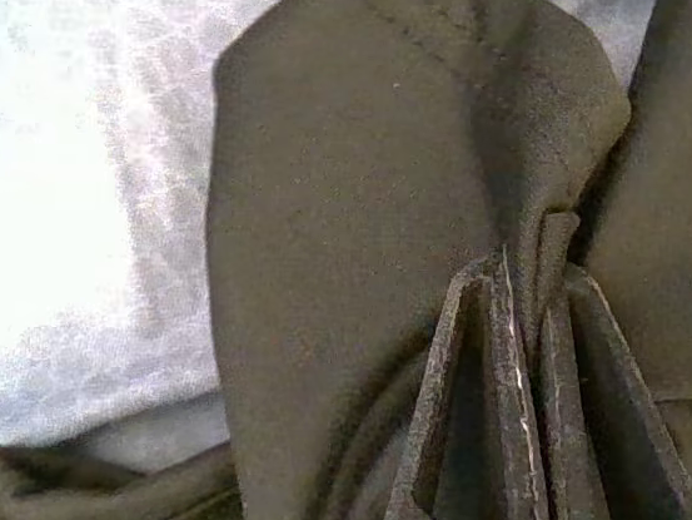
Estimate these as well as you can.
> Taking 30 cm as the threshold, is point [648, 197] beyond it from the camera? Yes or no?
no
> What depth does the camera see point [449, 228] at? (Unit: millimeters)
171 mm
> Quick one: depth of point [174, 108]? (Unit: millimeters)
167 mm
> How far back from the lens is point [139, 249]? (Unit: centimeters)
16.8 cm
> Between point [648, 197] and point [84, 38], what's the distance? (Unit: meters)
0.115 m
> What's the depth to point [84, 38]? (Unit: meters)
0.162 m
